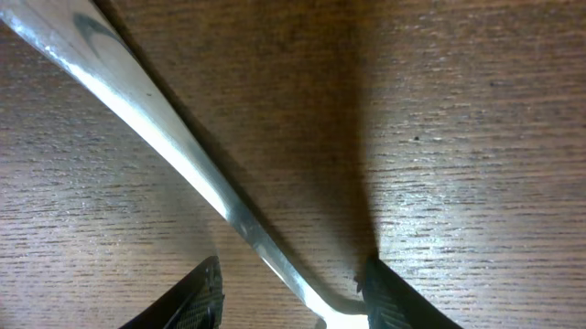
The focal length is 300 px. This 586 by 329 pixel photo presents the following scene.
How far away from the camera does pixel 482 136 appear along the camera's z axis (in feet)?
0.237

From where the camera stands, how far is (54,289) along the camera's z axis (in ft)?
0.359

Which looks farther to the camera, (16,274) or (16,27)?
(16,274)

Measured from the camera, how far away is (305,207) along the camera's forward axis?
0.280ft

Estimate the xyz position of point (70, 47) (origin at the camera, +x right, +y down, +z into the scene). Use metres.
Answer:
(-0.050, -0.026, 0.067)

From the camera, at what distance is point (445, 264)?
9.3cm

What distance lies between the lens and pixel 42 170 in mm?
85

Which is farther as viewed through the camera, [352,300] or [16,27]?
[352,300]

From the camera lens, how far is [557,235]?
8.5 centimetres

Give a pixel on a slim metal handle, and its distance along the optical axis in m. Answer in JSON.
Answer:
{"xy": [166, 137], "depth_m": 0.077}

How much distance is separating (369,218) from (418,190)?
0.016 meters

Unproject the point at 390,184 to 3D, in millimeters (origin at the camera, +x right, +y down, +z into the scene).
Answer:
(27, 6, 80)

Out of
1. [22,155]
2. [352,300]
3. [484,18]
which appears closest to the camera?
[484,18]

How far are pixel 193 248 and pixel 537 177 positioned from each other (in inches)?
3.94

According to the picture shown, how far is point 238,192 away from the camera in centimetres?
8.4

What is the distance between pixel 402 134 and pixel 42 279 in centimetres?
13.3

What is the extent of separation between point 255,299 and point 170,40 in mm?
87

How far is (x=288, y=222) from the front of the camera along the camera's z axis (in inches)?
3.47
